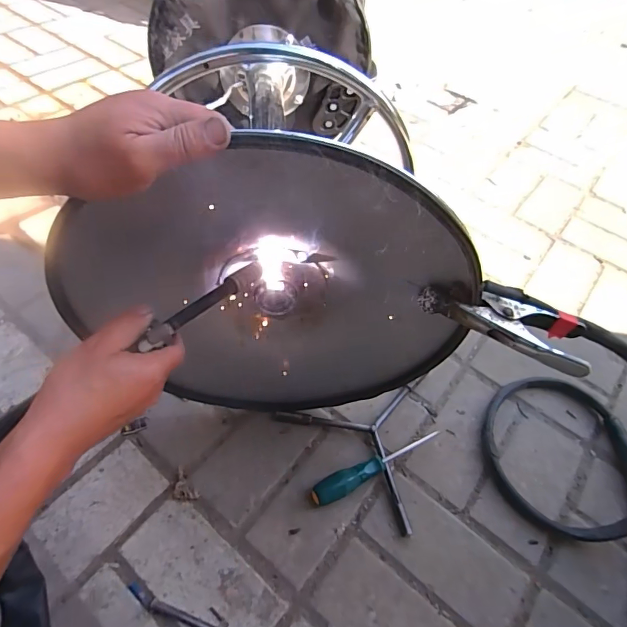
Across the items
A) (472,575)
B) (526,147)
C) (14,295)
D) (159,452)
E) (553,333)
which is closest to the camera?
(553,333)

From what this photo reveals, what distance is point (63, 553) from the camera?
0.48 m

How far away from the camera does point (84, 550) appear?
1.578 ft

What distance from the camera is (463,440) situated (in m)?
0.58

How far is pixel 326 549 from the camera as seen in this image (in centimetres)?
49.5

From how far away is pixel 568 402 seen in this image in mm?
618

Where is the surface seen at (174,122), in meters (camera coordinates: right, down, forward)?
(-0.085, -0.117, 0.259)

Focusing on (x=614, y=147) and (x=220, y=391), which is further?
(x=614, y=147)

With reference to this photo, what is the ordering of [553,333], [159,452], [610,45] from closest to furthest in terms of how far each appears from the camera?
[553,333]
[159,452]
[610,45]

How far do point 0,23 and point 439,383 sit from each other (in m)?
1.58

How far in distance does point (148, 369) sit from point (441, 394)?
0.44 metres

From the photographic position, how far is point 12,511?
0.844 ft

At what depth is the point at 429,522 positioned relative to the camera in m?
0.52

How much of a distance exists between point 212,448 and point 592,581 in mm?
478

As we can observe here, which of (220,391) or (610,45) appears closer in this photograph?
(220,391)

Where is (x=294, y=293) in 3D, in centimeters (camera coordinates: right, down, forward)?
(-2.0, -2.1, 44.8)

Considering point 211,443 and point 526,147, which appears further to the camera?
point 526,147

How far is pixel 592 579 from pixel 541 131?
3.292 ft

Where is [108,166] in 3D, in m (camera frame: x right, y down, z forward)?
(-0.122, -0.088, 0.252)

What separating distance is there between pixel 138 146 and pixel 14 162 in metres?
0.07

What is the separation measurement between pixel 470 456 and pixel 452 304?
274mm

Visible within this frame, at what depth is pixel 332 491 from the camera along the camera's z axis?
0.51m

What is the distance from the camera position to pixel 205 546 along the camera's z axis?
48.7cm
